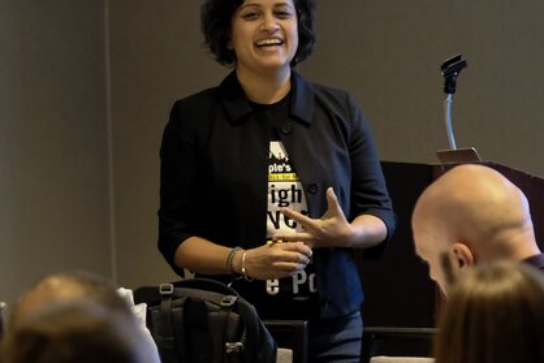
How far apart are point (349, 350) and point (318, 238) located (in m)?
0.44

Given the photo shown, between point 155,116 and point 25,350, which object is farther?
point 155,116

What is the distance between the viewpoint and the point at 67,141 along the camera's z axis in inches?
623

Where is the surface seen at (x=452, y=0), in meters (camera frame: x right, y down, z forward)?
(0.81, -0.81, 14.91)

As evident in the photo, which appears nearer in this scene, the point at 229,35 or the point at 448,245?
the point at 448,245

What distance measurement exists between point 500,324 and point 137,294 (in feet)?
16.7

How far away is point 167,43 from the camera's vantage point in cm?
1574

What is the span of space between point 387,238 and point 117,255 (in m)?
6.49

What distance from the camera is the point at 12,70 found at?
49.9ft

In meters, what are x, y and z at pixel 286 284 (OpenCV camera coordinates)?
(0.04, 0.30, 9.74)

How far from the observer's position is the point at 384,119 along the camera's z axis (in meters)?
15.3

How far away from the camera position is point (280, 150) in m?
9.91

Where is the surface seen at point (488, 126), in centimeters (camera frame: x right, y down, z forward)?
(96, -24, 1473)

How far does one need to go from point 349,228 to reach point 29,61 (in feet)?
19.9

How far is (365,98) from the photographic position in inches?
606

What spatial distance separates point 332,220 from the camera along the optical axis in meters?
9.44

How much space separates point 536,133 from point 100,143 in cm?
263

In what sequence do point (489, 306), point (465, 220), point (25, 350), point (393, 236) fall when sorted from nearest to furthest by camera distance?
point (25, 350), point (489, 306), point (465, 220), point (393, 236)

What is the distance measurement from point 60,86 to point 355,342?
6.07 meters

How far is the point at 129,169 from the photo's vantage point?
16.3 metres

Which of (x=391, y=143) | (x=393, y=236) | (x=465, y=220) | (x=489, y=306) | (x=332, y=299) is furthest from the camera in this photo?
(x=391, y=143)

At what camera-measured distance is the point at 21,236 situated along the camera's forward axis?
15.3m

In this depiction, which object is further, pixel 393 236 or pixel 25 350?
pixel 393 236
